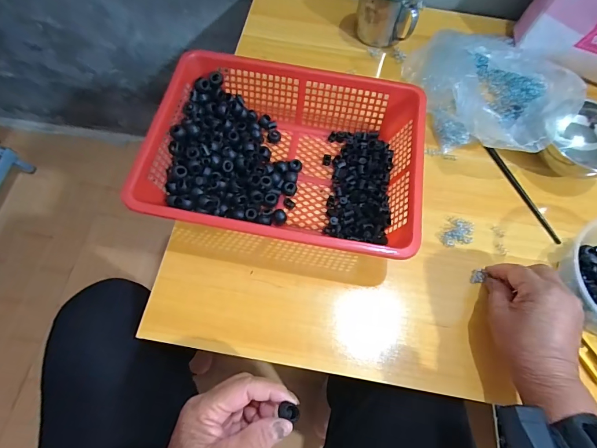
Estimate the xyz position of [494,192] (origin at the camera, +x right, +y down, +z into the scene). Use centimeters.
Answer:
(25.2, -4.1, 45.2)

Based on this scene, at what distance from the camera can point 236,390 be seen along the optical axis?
0.288 metres

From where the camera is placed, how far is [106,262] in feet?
3.054

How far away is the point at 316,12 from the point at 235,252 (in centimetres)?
43.5

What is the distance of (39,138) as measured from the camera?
3.356ft

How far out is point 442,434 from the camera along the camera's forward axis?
35.5 centimetres

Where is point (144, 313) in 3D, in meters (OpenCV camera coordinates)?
(-0.164, 0.095, 0.376)

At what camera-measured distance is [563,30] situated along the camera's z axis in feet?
1.576

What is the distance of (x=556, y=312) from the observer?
315 mm

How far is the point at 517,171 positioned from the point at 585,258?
134 mm

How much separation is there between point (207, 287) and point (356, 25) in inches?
17.96

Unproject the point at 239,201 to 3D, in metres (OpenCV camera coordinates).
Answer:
(-0.070, -0.027, 0.418)

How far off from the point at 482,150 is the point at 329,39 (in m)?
0.296

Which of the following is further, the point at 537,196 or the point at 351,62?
the point at 351,62

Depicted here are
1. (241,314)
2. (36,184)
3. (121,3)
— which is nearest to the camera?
(241,314)

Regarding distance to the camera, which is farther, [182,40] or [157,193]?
[182,40]

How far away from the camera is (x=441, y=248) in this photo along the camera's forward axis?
419 mm

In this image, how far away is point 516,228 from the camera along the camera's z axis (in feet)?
1.417

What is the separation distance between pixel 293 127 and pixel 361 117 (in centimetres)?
9.1

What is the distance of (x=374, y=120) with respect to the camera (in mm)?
463

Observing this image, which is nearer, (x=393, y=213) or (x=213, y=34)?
(x=393, y=213)

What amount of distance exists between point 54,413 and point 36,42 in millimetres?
815

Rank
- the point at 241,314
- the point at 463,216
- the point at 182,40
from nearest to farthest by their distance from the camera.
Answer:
1. the point at 241,314
2. the point at 463,216
3. the point at 182,40
